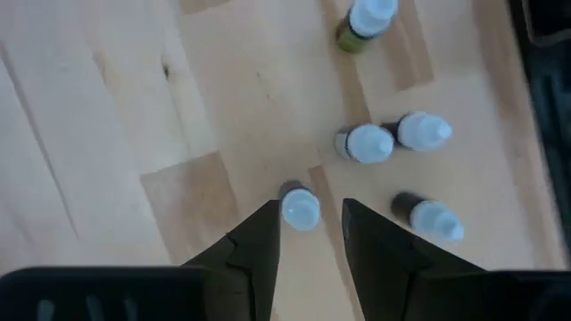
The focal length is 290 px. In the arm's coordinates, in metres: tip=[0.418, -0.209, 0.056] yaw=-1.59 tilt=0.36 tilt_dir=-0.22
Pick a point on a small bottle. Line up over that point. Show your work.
Small bottle: pixel (366, 141)
Going straight down, the gripper lands at: (307, 206)
Error right in the picture ≈ 0.025 m
Error up in the picture ≈ 0.028 m
Picture right, in the arm's axes = (cos(yaw), sin(yaw)) = (cos(-1.59), sin(-1.59)) = (-0.019, -1.000)
Picture up, in the arm's axes = (-sin(yaw), cos(yaw)) = (1.000, -0.019)
Move = error right × picture right + error up × picture up = 0.025 × (-0.019, -1.000) + 0.028 × (1.000, -0.019) = (0.028, -0.026) m
New position = tip + move = (0.418, -0.209) + (0.028, -0.026) = (0.446, -0.235) m
Distance to move = √(0.028² + (-0.026)²) = 0.038 m
Already lined up (within 0.02 m)? 0.038 ≥ 0.02, so no
